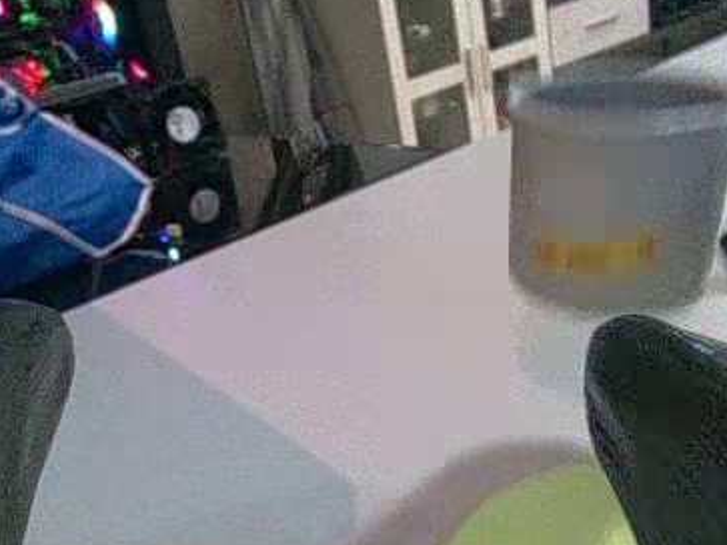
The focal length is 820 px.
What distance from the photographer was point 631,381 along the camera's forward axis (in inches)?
3.69

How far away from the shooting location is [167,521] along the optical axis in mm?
376

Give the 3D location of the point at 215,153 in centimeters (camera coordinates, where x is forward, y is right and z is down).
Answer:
(106.7, -19.6, -15.6)

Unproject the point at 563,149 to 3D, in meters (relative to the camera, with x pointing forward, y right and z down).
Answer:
(0.310, 0.072, -0.045)

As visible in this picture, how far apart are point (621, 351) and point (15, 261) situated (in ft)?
2.424

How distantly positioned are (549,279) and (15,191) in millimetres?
586

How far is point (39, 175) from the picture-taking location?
772 millimetres

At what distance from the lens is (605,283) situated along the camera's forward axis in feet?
1.057

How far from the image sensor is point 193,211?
105.7 centimetres

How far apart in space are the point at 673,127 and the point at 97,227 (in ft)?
2.053

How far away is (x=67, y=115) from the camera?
99.1cm

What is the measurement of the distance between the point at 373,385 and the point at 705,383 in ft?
1.254

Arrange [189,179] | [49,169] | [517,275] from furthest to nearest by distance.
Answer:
[189,179]
[49,169]
[517,275]

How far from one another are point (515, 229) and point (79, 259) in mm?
563

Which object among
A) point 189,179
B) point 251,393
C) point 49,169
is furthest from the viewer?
point 189,179

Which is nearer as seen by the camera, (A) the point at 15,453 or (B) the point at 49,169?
(A) the point at 15,453

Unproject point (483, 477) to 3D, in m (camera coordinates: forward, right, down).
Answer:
(0.370, 0.052, 0.091)

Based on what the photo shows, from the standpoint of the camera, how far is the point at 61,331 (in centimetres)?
9.4

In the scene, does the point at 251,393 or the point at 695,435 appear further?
the point at 251,393

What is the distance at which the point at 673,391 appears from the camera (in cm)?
8.5

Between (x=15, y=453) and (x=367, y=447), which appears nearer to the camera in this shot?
(x=15, y=453)

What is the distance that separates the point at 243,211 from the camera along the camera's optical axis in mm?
1094

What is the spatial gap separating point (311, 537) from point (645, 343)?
0.927ft
